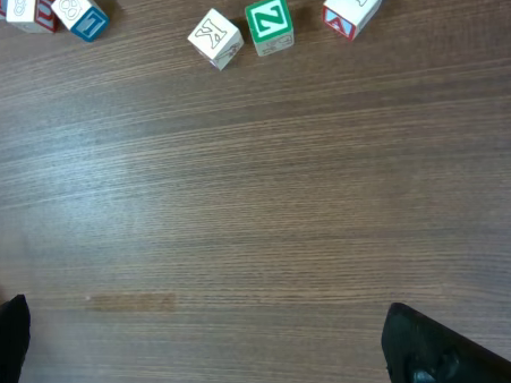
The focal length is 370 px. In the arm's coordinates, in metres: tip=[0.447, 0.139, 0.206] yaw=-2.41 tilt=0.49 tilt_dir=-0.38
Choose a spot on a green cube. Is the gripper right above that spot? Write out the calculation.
Green cube: pixel (269, 13)
Where the gripper would land: (266, 231)
Offset right in the image ~ 0.003 m
Offset up in the image ~ 0.164 m
Image right, in the arm's axes = (cos(yaw), sin(yaw)) = (cos(-2.41), sin(-2.41)) = (-0.744, -0.668)
Image up, in the arm's axes = (-sin(yaw), cos(yaw)) = (0.668, -0.744)
Move = offset right * image right + offset up * image up = 0.003 * (-0.744, -0.668) + 0.164 * (0.668, -0.744) = (0.107, -0.124) m
New position = tip + move = (0.447, 0.139) + (0.107, -0.124) = (0.554, 0.015) m
Distance to move = sqrt(0.107**2 + (-0.124)**2) = 0.164 m
Lined up (within 0.02 m)? 0.164 >= 0.02, so no
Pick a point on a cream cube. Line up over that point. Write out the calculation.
Cream cube: pixel (215, 37)
Where the gripper would land: (266, 231)
Offset right in the image ~ -0.036 m
Offset up in the image ~ 0.150 m
Image right, in the arm's axes = (cos(yaw), sin(yaw)) = (cos(-2.41), sin(-2.41)) = (-0.744, -0.668)
Image up, in the arm's axes = (-sin(yaw), cos(yaw)) = (0.668, -0.744)
Move = offset right * image right + offset up * image up = -0.036 * (-0.744, -0.668) + 0.150 * (0.668, -0.744) = (0.127, -0.088) m
New position = tip + move = (0.447, 0.139) + (0.127, -0.088) = (0.574, 0.051) m
Distance to move = sqrt(0.127**2 + (-0.088)**2) = 0.155 m
Lined up already (within 0.02 m)? 0.155 >= 0.02, so no
